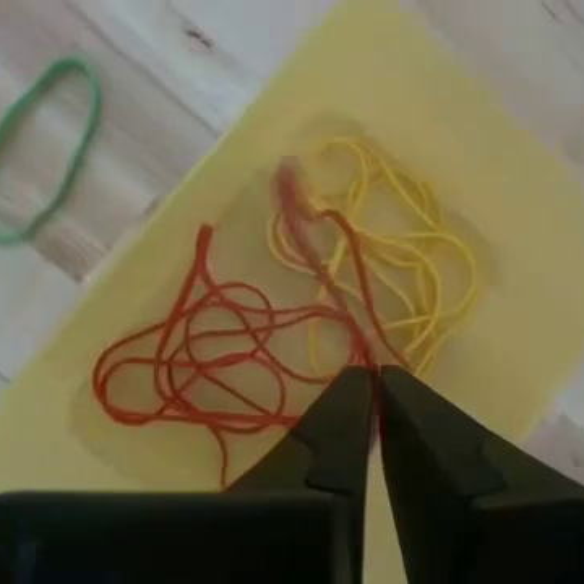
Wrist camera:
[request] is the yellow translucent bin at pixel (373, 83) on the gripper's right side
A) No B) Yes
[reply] B
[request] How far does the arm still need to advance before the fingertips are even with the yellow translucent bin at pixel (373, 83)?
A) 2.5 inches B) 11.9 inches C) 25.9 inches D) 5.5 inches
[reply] D
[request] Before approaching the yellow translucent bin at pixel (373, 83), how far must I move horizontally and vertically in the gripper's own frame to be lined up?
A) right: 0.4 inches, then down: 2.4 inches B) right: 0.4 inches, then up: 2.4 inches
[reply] B
